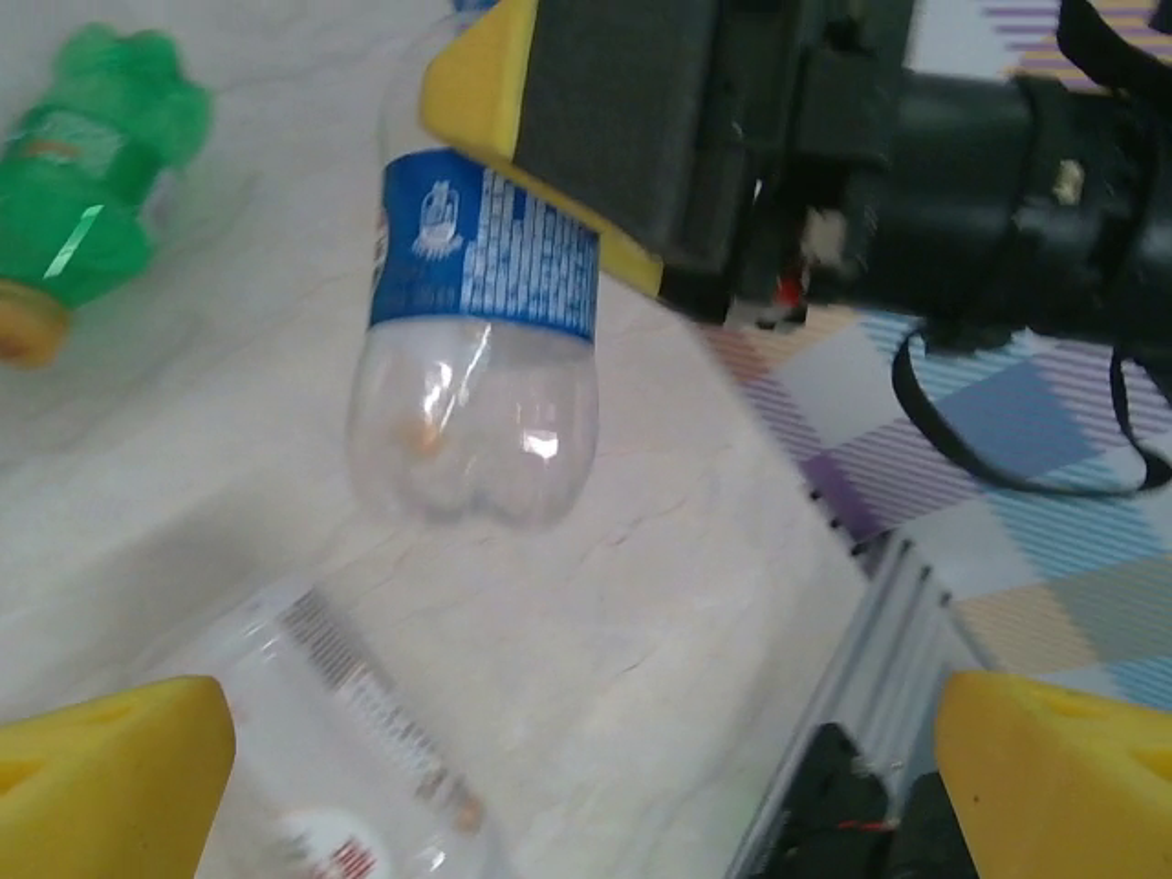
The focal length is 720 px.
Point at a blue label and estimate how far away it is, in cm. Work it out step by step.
Location: (486, 257)
Edge pixels: (385, 236), (597, 250)
Size in the image = √((597 − 385)² + (250 − 236)²) = 212 px
Physical size ≈ 5.1 cm
Distance from the camera = focal length × physical size ÷ size in the image = 720 × 5.1 ÷ 212 = 17.3 cm
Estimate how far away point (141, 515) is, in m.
0.293
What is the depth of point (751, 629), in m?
0.474
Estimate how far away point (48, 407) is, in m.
0.289
